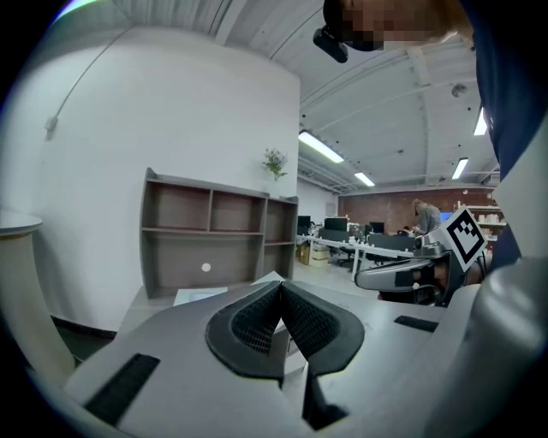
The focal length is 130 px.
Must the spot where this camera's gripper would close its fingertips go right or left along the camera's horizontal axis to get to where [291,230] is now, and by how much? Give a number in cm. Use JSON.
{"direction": "right", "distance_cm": 11.1}

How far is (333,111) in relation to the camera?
158.1 cm

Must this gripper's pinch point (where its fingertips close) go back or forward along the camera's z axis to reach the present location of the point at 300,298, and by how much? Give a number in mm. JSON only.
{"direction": "back", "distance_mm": 30}

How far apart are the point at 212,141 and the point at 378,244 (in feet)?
8.64

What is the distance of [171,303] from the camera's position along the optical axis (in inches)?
17.02

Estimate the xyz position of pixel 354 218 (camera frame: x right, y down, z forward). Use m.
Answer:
(3.134, -0.008, 4.676)

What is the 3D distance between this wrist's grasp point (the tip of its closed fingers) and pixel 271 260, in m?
0.86

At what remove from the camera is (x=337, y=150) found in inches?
103.33

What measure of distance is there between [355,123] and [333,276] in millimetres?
2946

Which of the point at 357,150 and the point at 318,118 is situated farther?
the point at 357,150

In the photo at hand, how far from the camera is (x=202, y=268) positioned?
2.195 feet

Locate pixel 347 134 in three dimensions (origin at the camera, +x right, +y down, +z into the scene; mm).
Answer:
(1384, -1616, 2040)

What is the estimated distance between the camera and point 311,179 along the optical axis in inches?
161.77

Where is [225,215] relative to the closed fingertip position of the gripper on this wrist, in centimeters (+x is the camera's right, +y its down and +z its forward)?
(-30.3, -7.5, 63.8)

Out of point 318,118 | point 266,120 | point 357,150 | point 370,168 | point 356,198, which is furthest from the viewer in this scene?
point 356,198

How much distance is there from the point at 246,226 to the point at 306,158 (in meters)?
3.03

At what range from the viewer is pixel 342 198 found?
197.76 inches

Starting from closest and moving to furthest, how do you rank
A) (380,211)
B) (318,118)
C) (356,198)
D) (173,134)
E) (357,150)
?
(173,134), (318,118), (357,150), (380,211), (356,198)

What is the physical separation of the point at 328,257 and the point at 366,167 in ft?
8.97

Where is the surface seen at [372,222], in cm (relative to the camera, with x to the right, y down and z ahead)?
(337.6, 14.1, 385.3)

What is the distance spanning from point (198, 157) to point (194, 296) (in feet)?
2.39

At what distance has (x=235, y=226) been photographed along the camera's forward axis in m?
0.79

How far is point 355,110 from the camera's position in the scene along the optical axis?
1.43 metres

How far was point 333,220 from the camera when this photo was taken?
2750mm

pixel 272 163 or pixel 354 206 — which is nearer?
pixel 272 163

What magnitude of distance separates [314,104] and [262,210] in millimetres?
1943
